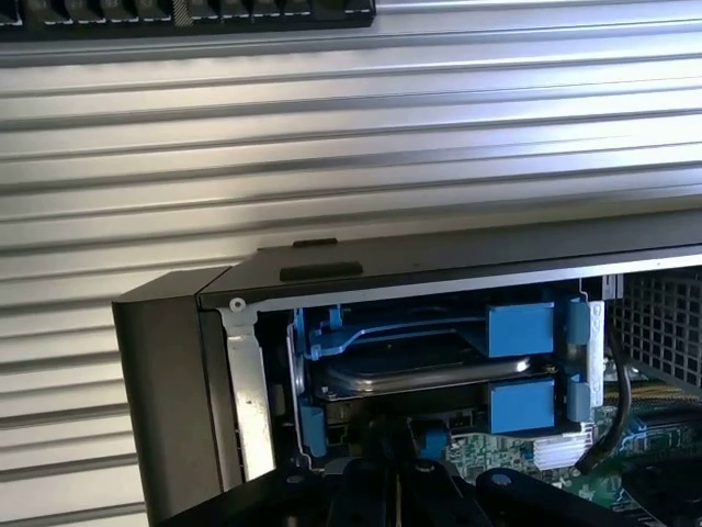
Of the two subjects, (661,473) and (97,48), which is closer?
(97,48)

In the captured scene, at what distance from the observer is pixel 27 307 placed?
301 mm

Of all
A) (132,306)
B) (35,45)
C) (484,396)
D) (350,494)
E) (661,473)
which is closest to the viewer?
(350,494)

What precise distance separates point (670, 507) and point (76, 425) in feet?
1.360

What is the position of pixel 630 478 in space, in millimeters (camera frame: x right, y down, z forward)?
(207, 155, 315)

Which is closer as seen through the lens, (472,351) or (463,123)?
(472,351)

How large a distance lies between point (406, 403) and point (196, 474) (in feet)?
0.266

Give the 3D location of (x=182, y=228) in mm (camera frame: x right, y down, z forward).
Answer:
(-119, -28, 305)

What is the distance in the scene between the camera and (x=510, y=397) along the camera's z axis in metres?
0.171

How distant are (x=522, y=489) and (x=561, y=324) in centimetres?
9.5

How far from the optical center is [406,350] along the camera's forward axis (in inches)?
7.45

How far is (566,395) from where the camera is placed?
173 millimetres

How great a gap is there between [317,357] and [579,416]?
0.351 feet

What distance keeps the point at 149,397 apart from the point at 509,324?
0.132m

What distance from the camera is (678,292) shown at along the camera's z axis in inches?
7.60

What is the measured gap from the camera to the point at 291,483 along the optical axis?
0.097m

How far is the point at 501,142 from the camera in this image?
0.320 meters

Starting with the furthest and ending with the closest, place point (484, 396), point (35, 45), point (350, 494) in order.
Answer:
point (35, 45), point (484, 396), point (350, 494)

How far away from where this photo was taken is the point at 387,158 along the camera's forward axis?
313 mm

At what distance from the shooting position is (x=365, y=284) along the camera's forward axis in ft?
0.478

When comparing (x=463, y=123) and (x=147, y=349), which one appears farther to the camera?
(x=463, y=123)

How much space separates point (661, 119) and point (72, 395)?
1.612ft

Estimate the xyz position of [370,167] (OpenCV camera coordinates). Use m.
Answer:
(0.015, -0.073, 0.313)
